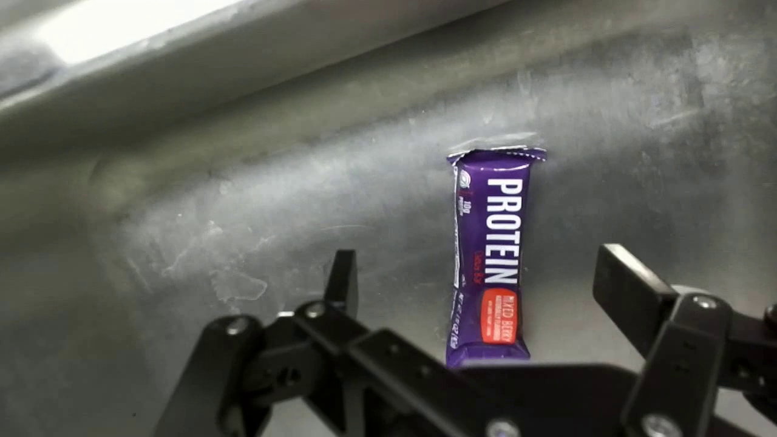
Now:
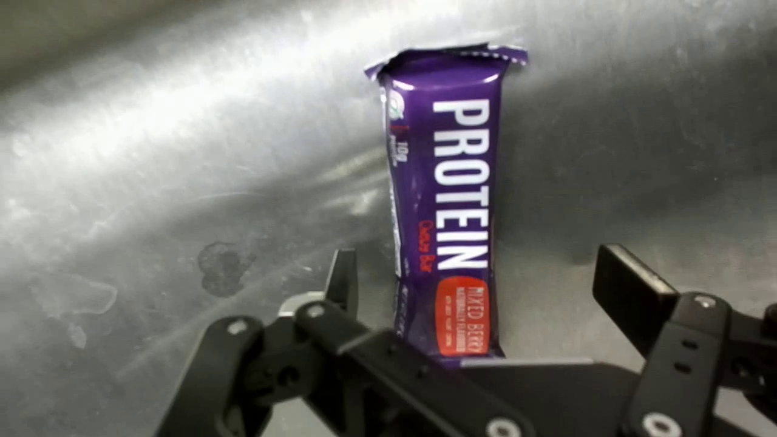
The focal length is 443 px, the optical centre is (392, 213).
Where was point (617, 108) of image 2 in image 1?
[605, 186]
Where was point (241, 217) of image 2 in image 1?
[355, 241]
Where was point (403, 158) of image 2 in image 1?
[467, 211]
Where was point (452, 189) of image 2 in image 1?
[497, 231]
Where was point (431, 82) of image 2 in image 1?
[487, 167]
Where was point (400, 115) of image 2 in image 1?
[467, 185]
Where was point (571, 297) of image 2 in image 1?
[574, 310]
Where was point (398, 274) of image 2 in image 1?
[456, 285]
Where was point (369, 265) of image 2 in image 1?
[436, 279]
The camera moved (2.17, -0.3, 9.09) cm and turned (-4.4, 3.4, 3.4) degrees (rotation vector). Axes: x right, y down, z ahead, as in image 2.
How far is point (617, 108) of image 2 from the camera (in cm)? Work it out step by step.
Same point in image 1: (605, 186)
Lens distortion: small
Without the rotation = (605, 186) rotated by (4.4, -3.4, -3.4) degrees = (572, 141)
Parallax in x = 572 - 617 = -45 px
Pixels from centre = 572 - 392 = 180 px
Depth = (focal length * move right - pixels from centre * move ahead) / parallax = (443 * 2.17 - 180 * 9.09) / (-45) = (961.31 - 1636.2) / (-45) = -674.89 / (-45) = 15.0 cm
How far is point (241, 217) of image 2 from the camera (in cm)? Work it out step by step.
Same point in image 1: (355, 241)
Lens distortion: small
Without the rotation = (355, 241) rotated by (4.4, -3.4, -3.4) degrees = (329, 210)
Parallax in x = 329 - 241 = 88 px
Pixels from centre = 329 - 392 = -63 px
Depth = (focal length * move right - pixels from centre * move ahead) / parallax = (443 * 2.17 - (-63) * 9.09) / 88 = (961.31 - (-572.67)) / 88 = 1533.98 / 88 = 17.4 cm
